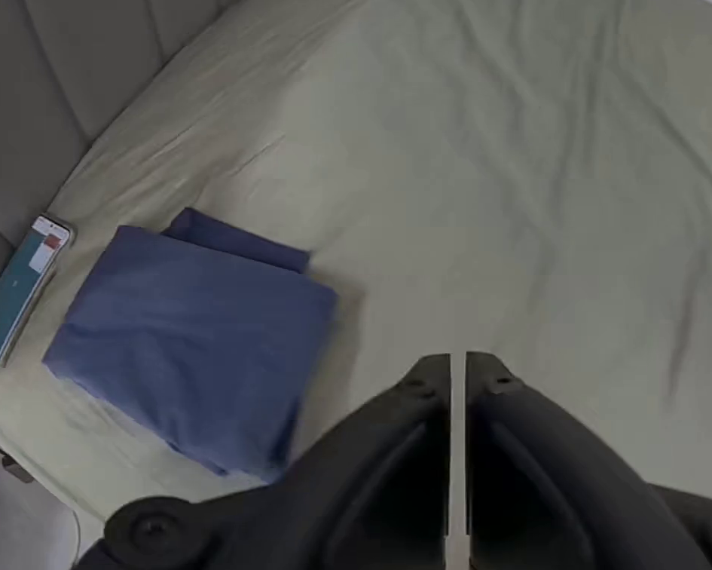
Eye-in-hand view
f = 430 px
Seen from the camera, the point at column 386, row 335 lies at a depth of 0.346 m.
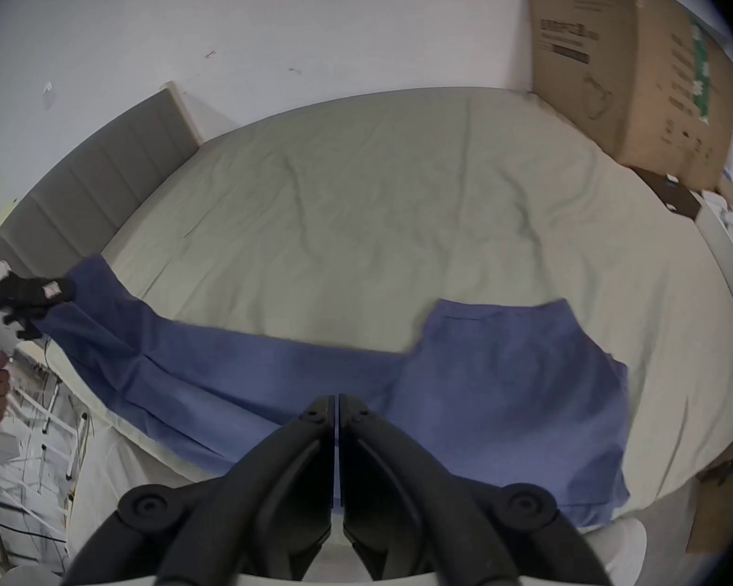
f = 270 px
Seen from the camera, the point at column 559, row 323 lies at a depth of 0.225 m.
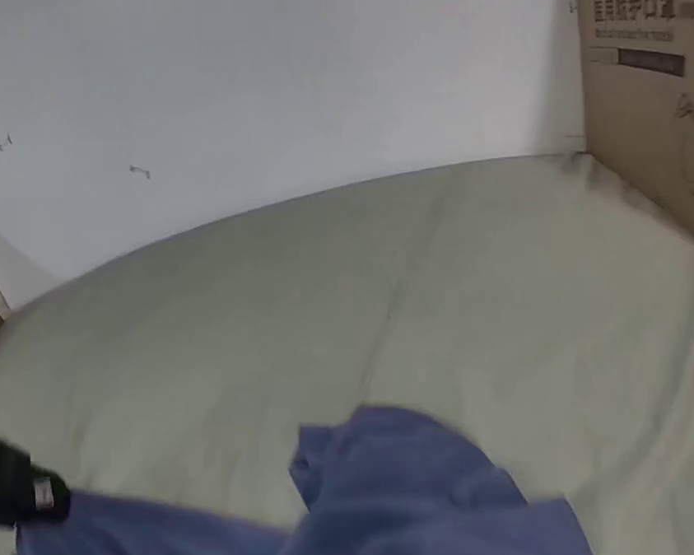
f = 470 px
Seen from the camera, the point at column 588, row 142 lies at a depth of 0.856 m.
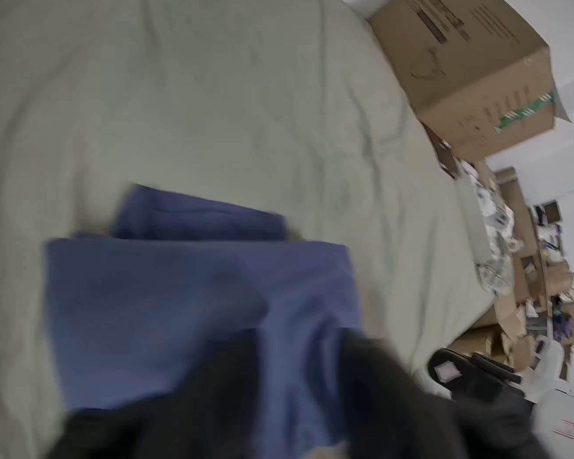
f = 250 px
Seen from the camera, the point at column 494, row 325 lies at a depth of 0.886 m.
